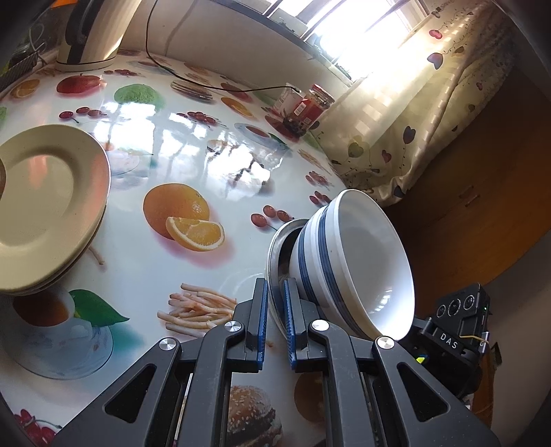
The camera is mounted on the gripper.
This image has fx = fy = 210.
camera range to the spot at pixel (431,156)	791 mm
the spot at pixel (347,307) distance from lens	95 mm
the spot at pixel (377,269) z distance from camera	157 mm
real distance the spot at pixel (431,156) to the spot at pixel (347,307)	1098 mm
